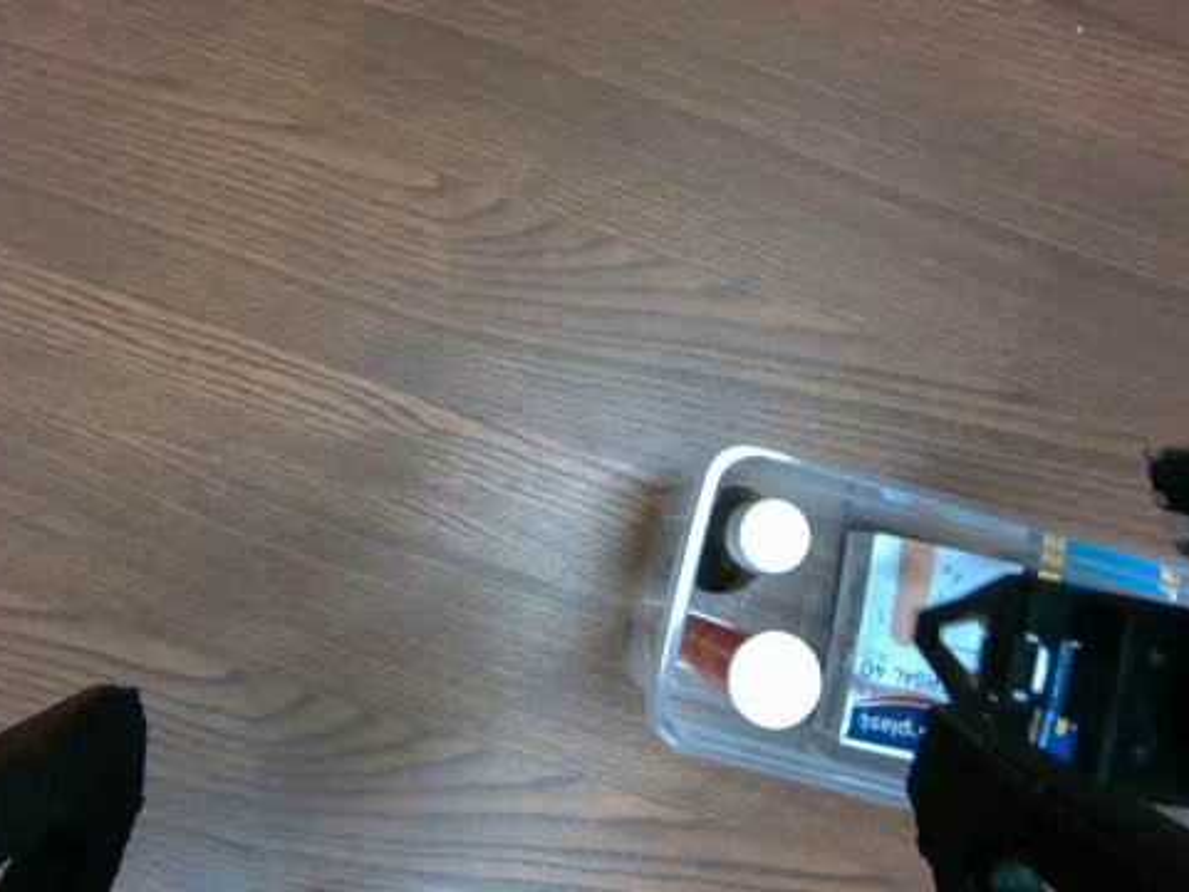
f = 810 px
Prompt: Please report the distance between the lens and the white cap located at (774, 677).
Response: 291 millimeters

Prompt: To grasp the white cap located at (774, 677), what opening width is needed?
Response: 34 millimeters

Prompt: Let me know the depth of the container.
Response: 437 millimeters

